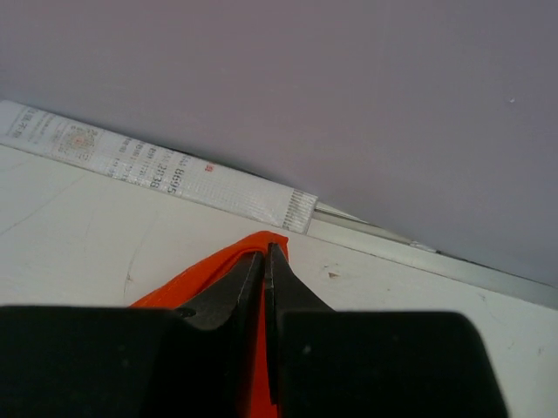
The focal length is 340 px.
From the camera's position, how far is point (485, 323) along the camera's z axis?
20.8cm

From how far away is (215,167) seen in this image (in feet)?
0.898

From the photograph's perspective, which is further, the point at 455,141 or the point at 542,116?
the point at 455,141

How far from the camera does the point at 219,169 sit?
273 millimetres

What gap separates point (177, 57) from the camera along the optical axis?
7.56 inches

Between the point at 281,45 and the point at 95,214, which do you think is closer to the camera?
the point at 281,45

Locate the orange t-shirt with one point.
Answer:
(187, 283)

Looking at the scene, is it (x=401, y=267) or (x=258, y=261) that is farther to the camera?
(x=401, y=267)

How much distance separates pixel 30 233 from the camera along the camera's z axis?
0.781 feet

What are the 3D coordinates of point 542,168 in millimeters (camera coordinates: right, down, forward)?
(131, -23, 168)

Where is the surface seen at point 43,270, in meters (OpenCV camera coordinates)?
(-0.158, 0.038, 0.226)

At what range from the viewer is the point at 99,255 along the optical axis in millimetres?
230

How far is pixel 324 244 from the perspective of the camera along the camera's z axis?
23.3 centimetres

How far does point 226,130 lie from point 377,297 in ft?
0.496

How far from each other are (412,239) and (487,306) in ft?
0.219

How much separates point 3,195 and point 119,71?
0.432 feet

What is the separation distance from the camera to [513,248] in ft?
0.733
